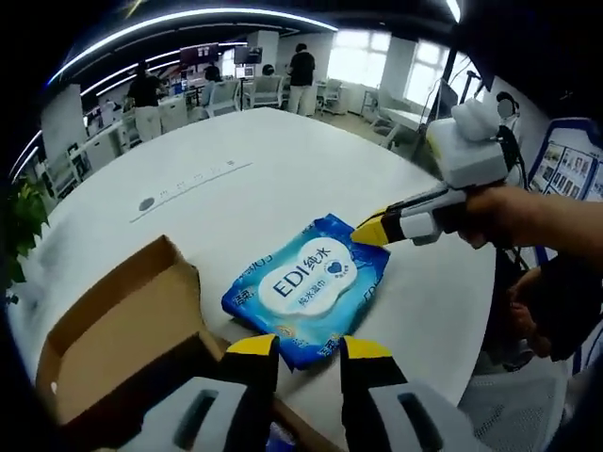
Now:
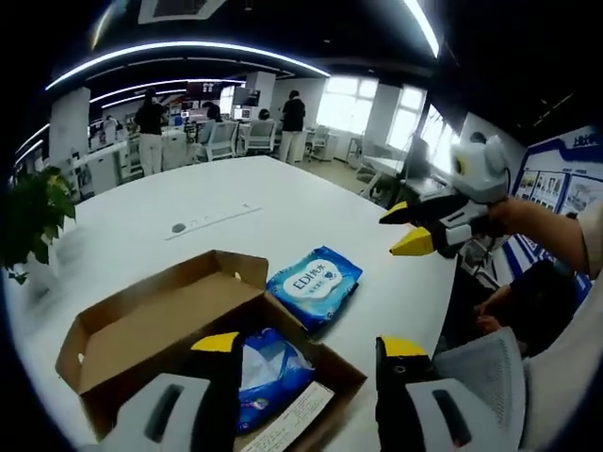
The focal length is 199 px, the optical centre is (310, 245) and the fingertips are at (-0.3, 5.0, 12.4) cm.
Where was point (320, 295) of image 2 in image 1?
[318, 308]
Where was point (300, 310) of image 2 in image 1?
[283, 336]
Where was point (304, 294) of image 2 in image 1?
[291, 307]
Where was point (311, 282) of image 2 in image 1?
[304, 282]
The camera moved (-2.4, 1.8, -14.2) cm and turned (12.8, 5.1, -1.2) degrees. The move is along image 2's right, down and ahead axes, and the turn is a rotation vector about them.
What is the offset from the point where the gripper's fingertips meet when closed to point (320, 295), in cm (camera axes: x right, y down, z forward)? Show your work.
Match in image 1: (318, 308)
Lens distortion: small
Corrected for the turn = (318, 308) rotated by (-12.8, -5.1, 1.2) degrees = (298, 362)
Disparity in y = 362 - 295 = 67 px
Pixels from centre = 362 - 245 = 117 px
Depth = (focal length · move down - pixels from centre · move ahead) / disparity = (199 · 1.8 - 117 · (-14.2)) / 67 = (358.2 - (-1661.4)) / 67 = 2019.6 / 67 = 30.1 cm
Right of the camera = (x - centre x) · depth / focal length = (320 - 310) · 30.1 / 199 = 1.5 cm
Down from the camera = (y - centre y) · depth / focal length = (295 - 245) · 30.1 / 199 = 7.6 cm
Offset = (right, down, depth) - fingertips = (1.5, 7.6, 30.1) - (-0.3, 5.0, 12.4) = (1.8, 2.6, 17.7) cm
Between the fingers? no
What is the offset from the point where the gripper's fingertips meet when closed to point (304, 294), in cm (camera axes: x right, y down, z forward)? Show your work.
Match in image 1: (291, 307)
Lens distortion: small
Corrected for the turn = (291, 307) rotated by (-12.8, -5.1, 1.2) degrees = (268, 361)
Disparity in y = 361 - 294 = 67 px
Pixels from centre = 361 - 245 = 116 px
Depth = (focal length · move down - pixels from centre · move ahead) / disparity = (199 · 1.8 - 116 · (-14.2)) / 67 = (358.2 - (-1647.2)) / 67 = 2005.4 / 67 = 29.9 cm
Right of the camera = (x - centre x) · depth / focal length = (304 - 310) · 29.9 / 199 = -0.9 cm
Down from the camera = (y - centre y) · depth / focal length = (294 - 245) · 29.9 / 199 = 7.4 cm
Offset = (right, down, depth) - fingertips = (-0.9, 7.4, 29.9) - (-0.3, 5.0, 12.4) = (-0.6, 2.4, 17.5) cm
Between the fingers? no
